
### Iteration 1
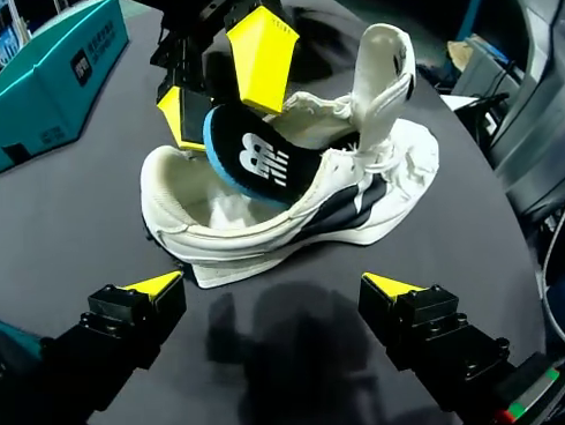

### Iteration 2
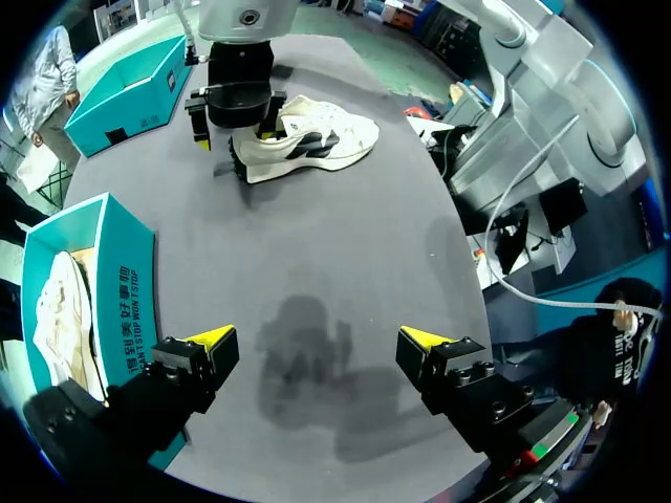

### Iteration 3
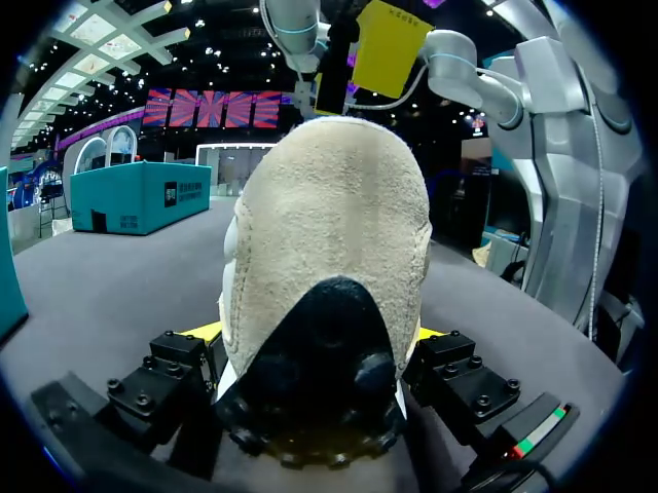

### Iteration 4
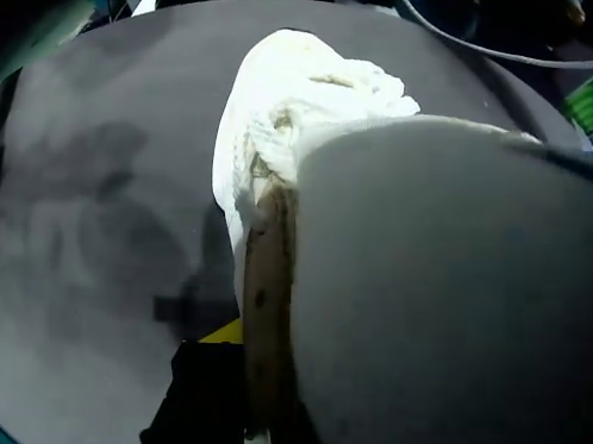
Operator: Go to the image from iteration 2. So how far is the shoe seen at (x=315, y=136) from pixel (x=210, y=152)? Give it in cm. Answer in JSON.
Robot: {"result_cm": 21}
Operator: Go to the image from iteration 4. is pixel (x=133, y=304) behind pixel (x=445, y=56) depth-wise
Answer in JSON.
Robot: {"result": false}
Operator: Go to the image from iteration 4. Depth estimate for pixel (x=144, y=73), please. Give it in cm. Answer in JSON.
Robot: {"result_cm": 17}
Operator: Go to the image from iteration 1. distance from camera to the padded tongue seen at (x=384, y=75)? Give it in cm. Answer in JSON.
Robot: {"result_cm": 13}
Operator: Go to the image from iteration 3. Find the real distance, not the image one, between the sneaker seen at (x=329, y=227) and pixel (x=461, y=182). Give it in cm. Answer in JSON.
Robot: {"result_cm": 493}
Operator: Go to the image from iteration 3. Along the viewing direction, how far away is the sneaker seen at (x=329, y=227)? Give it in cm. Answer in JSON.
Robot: {"result_cm": 6}
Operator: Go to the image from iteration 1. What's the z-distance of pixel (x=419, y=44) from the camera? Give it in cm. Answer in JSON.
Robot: {"result_cm": 203}
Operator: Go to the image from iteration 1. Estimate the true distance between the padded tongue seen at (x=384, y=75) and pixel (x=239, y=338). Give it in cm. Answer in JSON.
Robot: {"result_cm": 23}
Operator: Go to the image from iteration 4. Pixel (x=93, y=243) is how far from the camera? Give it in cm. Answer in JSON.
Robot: {"result_cm": 14}
